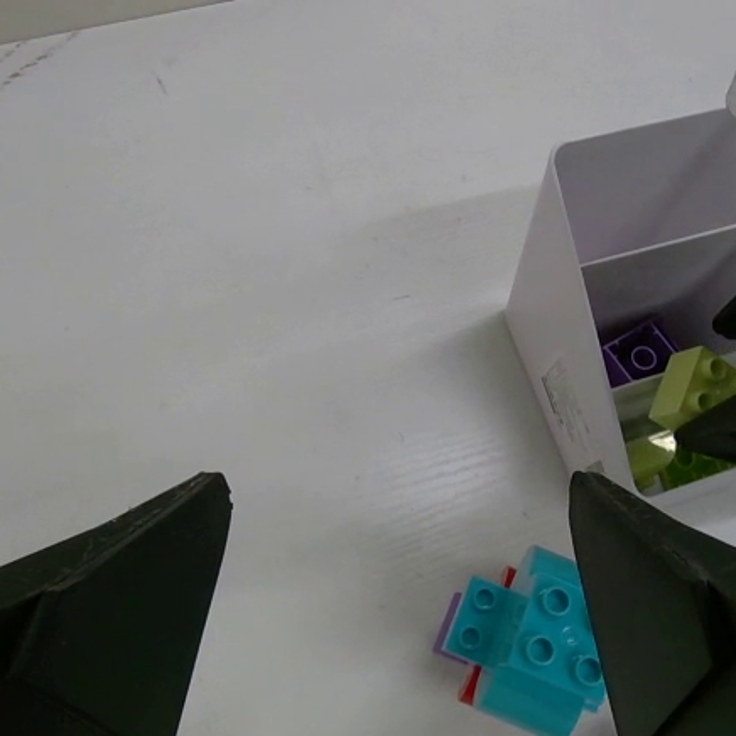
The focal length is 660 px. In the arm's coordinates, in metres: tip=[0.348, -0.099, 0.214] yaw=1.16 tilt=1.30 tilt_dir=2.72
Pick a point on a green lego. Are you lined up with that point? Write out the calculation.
Green lego: pixel (698, 378)
Where the gripper would land if lowered straight down: (390, 605)
Offset right in the image ≈ 0.122 m
Offset up in the image ≈ 0.073 m
Image right, in the arm's axes = (cos(yaw), sin(yaw)) = (cos(1.16), sin(1.16)) = (0.399, 0.917)
Image up, in the arm's axes = (-sin(yaw), cos(yaw)) = (-0.917, 0.399)
Move = offset right × image right + offset up × image up = 0.122 × (0.399, 0.917) + 0.073 × (-0.917, 0.399) = (-0.018, 0.141) m
Target = tip + move = (0.348, -0.099) + (-0.018, 0.141) = (0.330, 0.042) m
Distance to move = √((-0.018)² + 0.141²) = 0.142 m
Lined up (within 0.02 m)? 0.142 ≥ 0.02, so no
